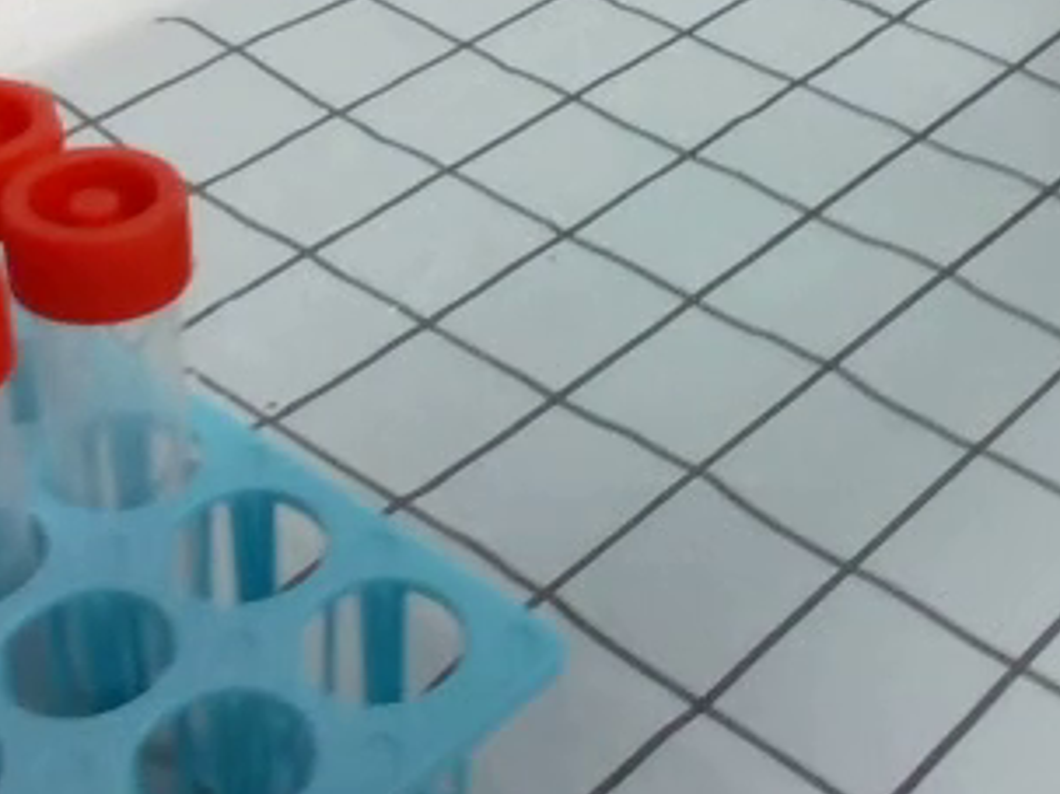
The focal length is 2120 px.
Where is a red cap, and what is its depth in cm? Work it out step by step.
Pixel: (96, 218)
Edge pixels: (8, 236), (190, 236)
Span in the image = 190 - 8 = 182 px
Real span ≈ 2.9 cm
Distance = focal length * real span / span in the image = 2120 * 2.9 / 182 = 33.8 cm
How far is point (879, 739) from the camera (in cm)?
41.6
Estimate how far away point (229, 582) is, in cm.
37.5
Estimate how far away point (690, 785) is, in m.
0.403
